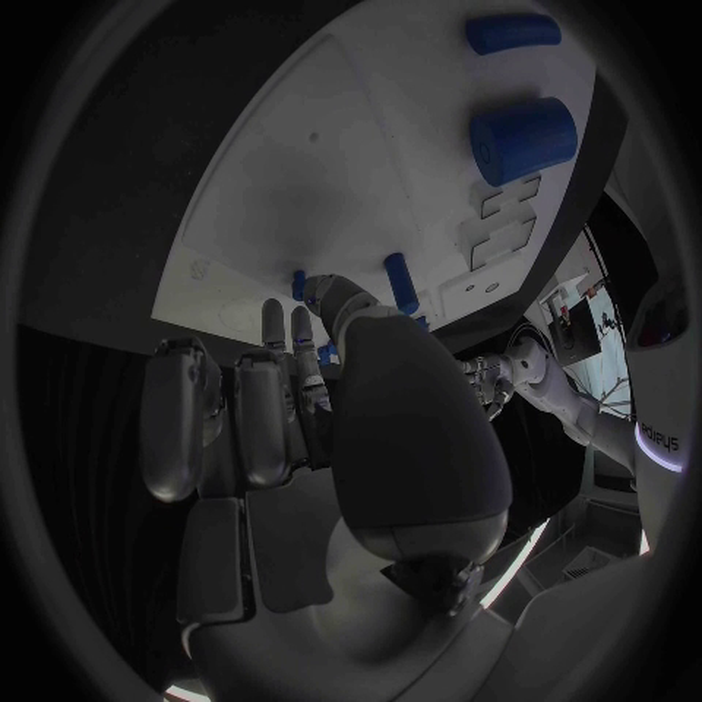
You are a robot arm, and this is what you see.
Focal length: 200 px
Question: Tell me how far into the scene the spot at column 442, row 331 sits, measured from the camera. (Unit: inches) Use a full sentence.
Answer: In this image, the depth of the spot at column 442, row 331 is roughly 14.9 inches.

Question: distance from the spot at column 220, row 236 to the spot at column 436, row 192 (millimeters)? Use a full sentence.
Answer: The distance from the spot at column 220, row 236 to the spot at column 436, row 192 is 133 millimeters.

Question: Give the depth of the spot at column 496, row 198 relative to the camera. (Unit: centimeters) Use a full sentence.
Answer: In camera coordinates, the spot at column 496, row 198 has a depth of 9.9 centimeters.

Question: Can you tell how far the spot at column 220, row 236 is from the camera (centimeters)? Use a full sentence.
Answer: Seen from the camera, the spot at column 220, row 236 lies at a depth of 8.4 centimeters.

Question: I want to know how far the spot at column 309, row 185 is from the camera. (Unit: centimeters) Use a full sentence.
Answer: The spot at column 309, row 185 sits 7.9 centimeters from the camera.

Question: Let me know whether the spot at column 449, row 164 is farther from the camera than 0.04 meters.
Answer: yep

